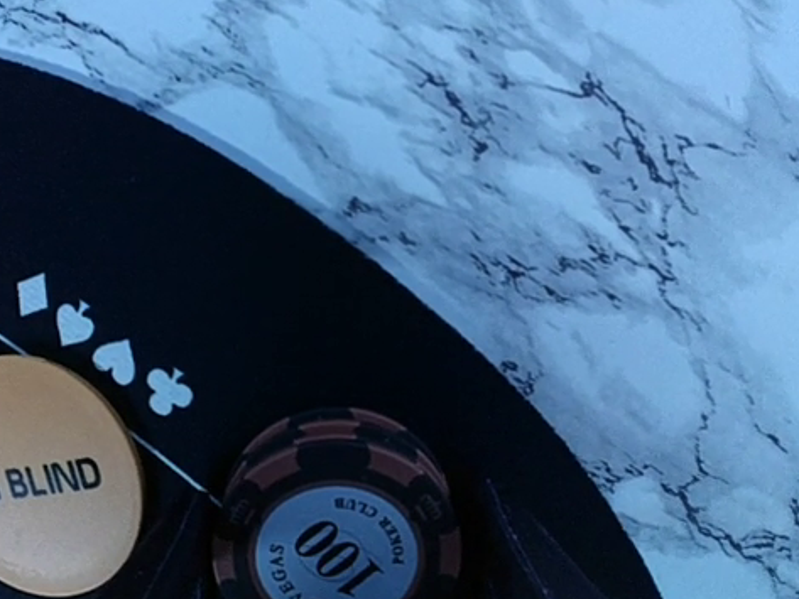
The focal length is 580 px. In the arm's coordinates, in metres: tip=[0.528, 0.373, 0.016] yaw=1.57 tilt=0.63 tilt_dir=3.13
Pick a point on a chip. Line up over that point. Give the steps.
Chip: pixel (336, 537)
Spot straight below the gripper: (345, 520)
Error right in the image ~ -0.001 m
Error up in the image ~ 0.001 m
Image right, in the arm's axes = (cos(yaw), sin(yaw)) = (cos(1.57), sin(1.57)) = (0.001, 1.000)
Image up, in the arm's axes = (-sin(yaw), cos(yaw)) = (-1.000, 0.001)
Move = error right * image right + error up * image up = -0.001 * (0.001, 1.000) + 0.001 * (-1.000, 0.001) = (-0.001, -0.001) m
Goal = tip + move = (0.528, 0.373) + (-0.001, -0.001) = (0.527, 0.372) m
Distance to move = sqrt((-0.001)**2 + (-0.001)**2) = 0.001 m
Lined up to begin with (within 0.02 m)? 0.001 < 0.02, so yes
